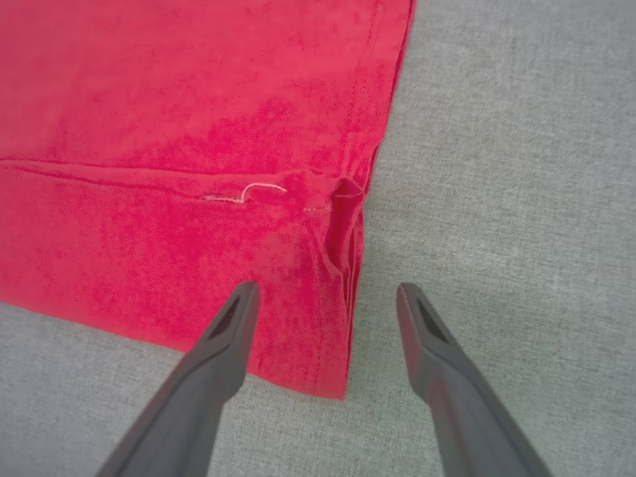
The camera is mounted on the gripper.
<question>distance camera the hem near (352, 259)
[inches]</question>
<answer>6.1 inches</answer>
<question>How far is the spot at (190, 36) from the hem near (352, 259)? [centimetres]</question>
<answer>14.5 centimetres</answer>
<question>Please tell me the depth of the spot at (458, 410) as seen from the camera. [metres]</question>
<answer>0.068 metres</answer>
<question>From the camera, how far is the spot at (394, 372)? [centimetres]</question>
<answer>14.8 centimetres</answer>
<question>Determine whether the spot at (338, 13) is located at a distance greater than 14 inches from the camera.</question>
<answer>No</answer>
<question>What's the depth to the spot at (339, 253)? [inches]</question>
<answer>6.1 inches</answer>
